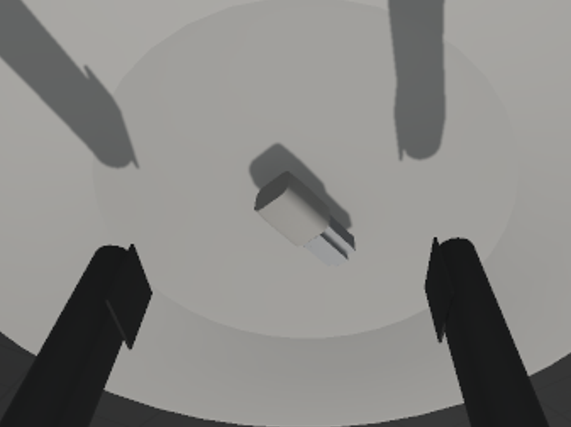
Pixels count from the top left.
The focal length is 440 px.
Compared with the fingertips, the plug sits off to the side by 5 mm to the right.
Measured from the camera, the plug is 132 mm away.
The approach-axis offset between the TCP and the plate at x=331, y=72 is 28 mm.
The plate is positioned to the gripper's right.
